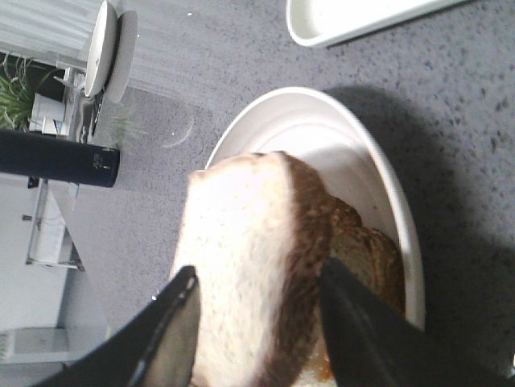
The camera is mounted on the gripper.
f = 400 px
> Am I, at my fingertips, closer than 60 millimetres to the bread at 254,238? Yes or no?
yes
